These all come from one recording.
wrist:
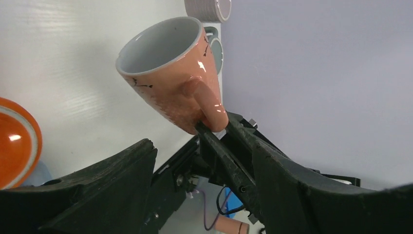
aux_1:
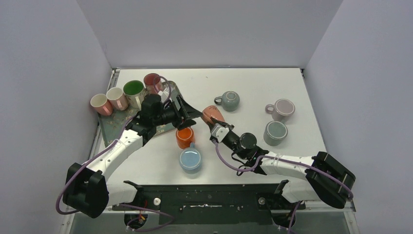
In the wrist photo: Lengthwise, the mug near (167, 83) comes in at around eleven centimetres.
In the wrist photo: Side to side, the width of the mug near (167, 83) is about seven centimetres.
